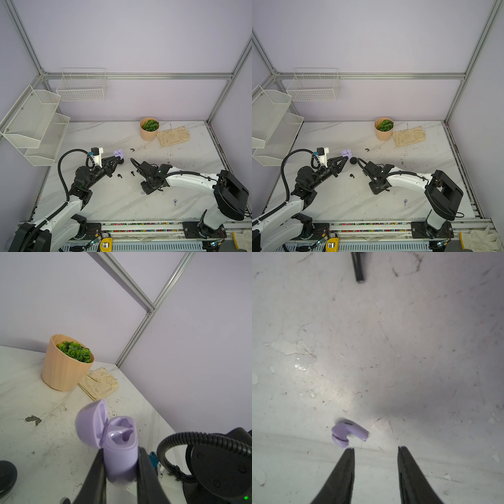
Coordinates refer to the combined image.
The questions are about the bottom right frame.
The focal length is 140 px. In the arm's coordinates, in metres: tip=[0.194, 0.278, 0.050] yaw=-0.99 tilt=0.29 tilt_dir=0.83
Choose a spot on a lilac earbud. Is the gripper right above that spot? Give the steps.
Lilac earbud: pixel (348, 431)
Where the gripper would land: (376, 426)
Error right in the picture ≈ -0.025 m
Error up in the picture ≈ -0.005 m
Picture right, in the arm's axes = (cos(yaw), sin(yaw)) = (cos(-0.99), sin(-0.99)) = (0.549, -0.836)
Picture up, in the arm's axes = (-sin(yaw), cos(yaw)) = (0.836, 0.549)
Move = error right × picture right + error up × picture up = -0.025 × (0.549, -0.836) + (-0.005) × (0.836, 0.549) = (-0.018, 0.018) m
New position = tip + move = (0.194, 0.278) + (-0.018, 0.018) = (0.176, 0.296) m
Distance to move = √((-0.018)² + 0.018²) = 0.025 m
Lined up (within 0.02 m)? 0.025 ≥ 0.02, so no
